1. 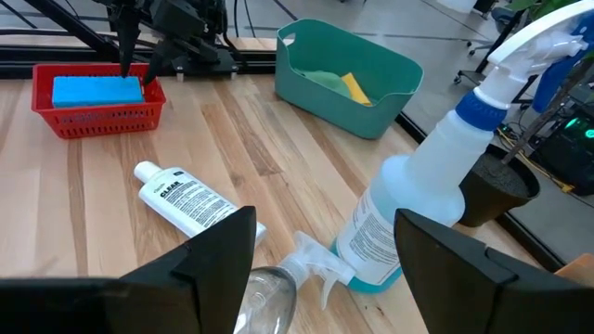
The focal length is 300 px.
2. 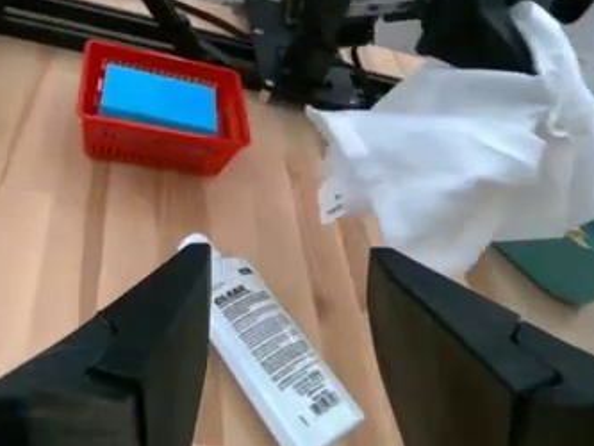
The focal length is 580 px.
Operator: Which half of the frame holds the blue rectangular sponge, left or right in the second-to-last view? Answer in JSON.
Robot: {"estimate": "left"}
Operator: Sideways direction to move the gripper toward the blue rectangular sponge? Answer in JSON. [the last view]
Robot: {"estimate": "left"}
